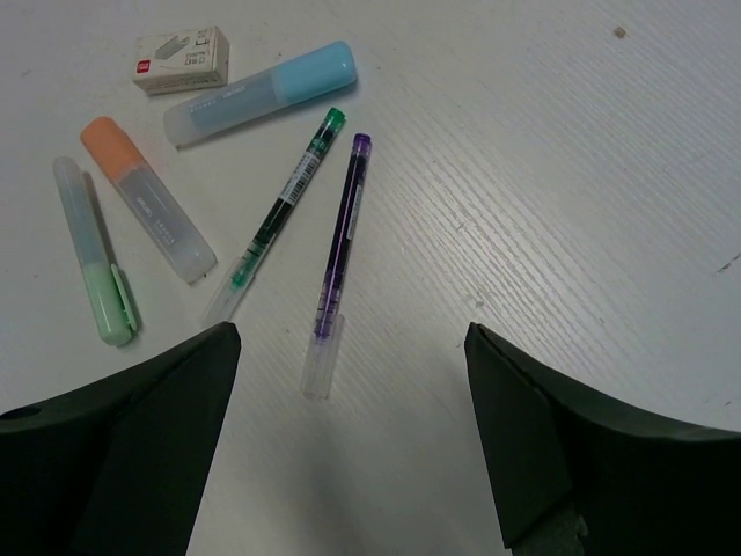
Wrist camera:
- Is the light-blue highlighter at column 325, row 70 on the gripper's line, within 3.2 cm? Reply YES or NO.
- YES
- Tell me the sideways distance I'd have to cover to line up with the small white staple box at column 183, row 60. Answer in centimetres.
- 10.5 cm to the left
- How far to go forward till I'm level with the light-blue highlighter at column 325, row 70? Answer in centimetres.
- 16.1 cm
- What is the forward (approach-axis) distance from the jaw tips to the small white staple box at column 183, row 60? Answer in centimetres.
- 18.7 cm
